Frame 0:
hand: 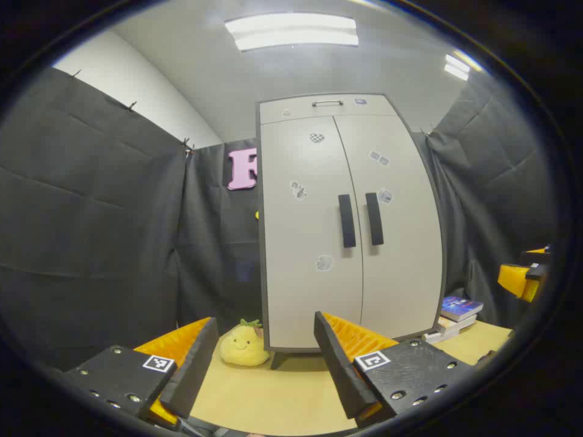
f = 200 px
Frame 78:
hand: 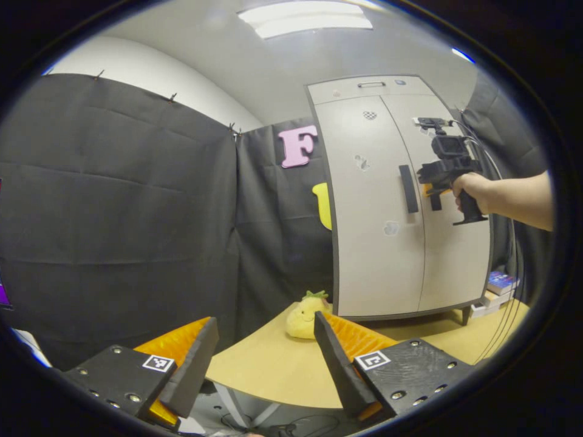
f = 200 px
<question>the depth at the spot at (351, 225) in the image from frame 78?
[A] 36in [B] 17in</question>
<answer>[B] 17in</answer>
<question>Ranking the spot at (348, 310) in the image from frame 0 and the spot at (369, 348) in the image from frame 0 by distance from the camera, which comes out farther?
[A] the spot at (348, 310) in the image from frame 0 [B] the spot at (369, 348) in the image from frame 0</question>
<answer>[A] the spot at (348, 310) in the image from frame 0</answer>
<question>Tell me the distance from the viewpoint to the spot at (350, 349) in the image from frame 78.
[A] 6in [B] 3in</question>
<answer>[B] 3in</answer>
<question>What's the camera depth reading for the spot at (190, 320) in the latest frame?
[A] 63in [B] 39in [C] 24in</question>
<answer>[C] 24in</answer>
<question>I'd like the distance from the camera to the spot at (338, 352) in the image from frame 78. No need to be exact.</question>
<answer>3in</answer>
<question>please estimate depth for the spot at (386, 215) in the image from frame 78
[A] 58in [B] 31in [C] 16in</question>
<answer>[C] 16in</answer>
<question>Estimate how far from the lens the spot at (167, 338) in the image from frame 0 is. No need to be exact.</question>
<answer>3in</answer>
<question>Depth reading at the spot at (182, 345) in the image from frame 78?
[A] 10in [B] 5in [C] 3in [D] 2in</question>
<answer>[C] 3in</answer>
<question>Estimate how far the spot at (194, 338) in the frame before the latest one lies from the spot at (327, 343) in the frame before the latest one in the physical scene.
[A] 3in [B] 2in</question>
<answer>[A] 3in</answer>
